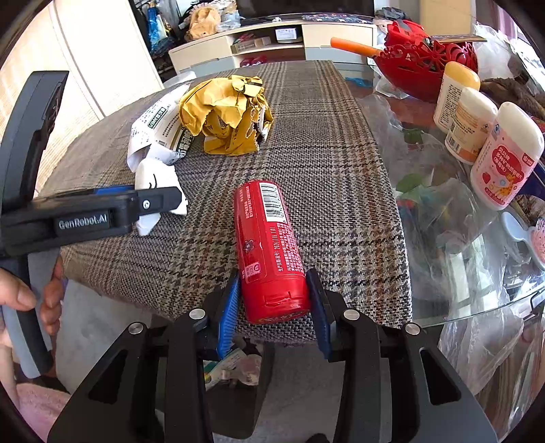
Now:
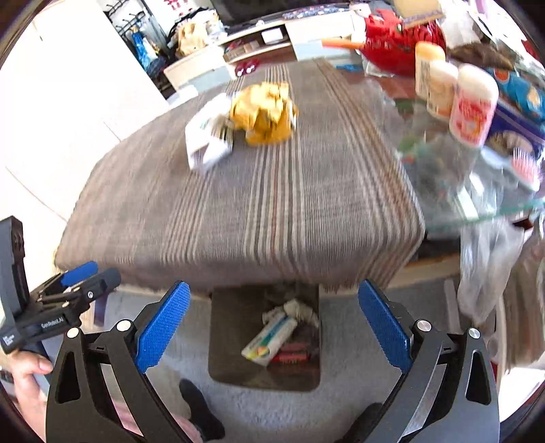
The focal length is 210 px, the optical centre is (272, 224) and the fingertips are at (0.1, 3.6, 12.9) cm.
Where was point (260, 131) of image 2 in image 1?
[218, 137]
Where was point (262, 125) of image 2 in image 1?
[216, 130]
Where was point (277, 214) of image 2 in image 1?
[206, 261]
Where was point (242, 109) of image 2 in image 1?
[192, 105]
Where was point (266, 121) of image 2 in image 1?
[221, 125]
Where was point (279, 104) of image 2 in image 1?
[241, 105]
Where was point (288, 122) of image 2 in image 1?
[253, 131]
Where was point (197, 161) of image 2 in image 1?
[139, 164]
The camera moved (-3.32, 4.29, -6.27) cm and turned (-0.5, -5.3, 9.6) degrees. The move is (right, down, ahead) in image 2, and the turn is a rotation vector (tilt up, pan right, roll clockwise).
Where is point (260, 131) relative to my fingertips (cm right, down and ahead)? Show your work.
Same point in image 1: (218, 137)
Lens distortion: too large to triangulate
Depth ≈ 26.6 cm
Right of the camera ≈ -1.6 cm
Down from the camera ≈ -12.6 cm
Offset = (right, down, depth) - fingertips = (-1.6, -12.6, 26.6) - (0.1, 3.6, 12.9) = (-1.7, -16.2, 13.7) cm
Between the fingers? no
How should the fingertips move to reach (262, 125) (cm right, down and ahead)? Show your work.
Same point in image 1: (216, 130)
Lens distortion: too large to triangulate
Depth ≈ 23.0 cm
Right of the camera ≈ -1.1 cm
Down from the camera ≈ -11.8 cm
Offset = (right, down, depth) - fingertips = (-1.1, -11.8, 23.0) - (0.1, 3.6, 12.9) = (-1.2, -15.4, 10.1) cm
Between the fingers? no
